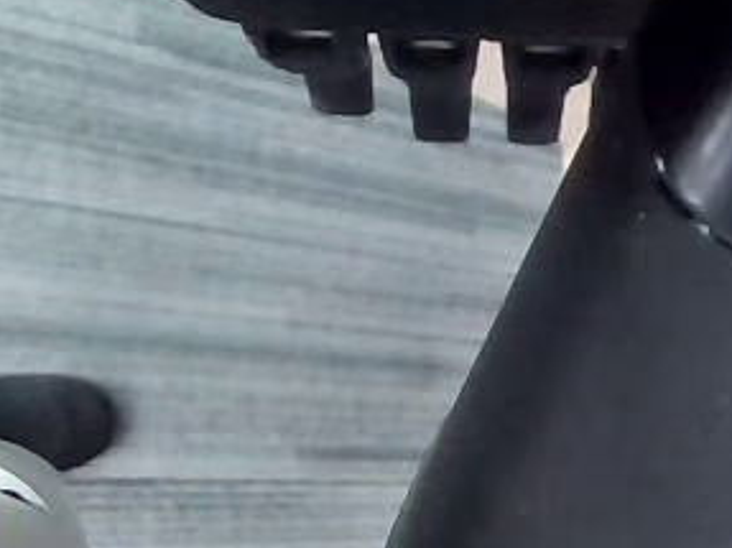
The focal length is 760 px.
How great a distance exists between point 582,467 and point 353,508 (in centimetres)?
59.7

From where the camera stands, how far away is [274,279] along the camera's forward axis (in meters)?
0.633

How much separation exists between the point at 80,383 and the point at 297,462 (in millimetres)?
157

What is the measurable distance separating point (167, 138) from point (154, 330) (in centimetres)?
14.4

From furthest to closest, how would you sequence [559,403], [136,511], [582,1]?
[136,511] → [582,1] → [559,403]

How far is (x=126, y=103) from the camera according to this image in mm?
625

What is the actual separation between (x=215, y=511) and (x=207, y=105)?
305 mm

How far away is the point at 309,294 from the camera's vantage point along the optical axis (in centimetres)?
63.7

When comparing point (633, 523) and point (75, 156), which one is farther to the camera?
point (75, 156)

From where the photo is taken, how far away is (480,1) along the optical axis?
79 millimetres

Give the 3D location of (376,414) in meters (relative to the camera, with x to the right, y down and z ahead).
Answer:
(0.009, 0.114, 0.636)

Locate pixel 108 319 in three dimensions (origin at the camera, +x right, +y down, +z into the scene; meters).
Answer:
(-0.174, 0.032, 0.601)

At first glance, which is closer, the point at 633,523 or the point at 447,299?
the point at 633,523

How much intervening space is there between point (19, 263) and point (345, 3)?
55.7 centimetres

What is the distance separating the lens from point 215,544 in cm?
59.5

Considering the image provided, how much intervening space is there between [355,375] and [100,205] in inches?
8.71

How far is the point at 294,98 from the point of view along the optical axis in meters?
0.657

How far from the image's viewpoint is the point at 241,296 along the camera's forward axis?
24.58 inches

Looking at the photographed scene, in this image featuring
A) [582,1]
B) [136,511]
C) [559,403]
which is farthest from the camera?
[136,511]

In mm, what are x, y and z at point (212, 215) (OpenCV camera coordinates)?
(-111, -45, 628)

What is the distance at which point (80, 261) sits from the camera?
1.974ft

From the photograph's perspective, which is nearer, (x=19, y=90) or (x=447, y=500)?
(x=447, y=500)

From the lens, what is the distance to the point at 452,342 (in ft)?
2.171
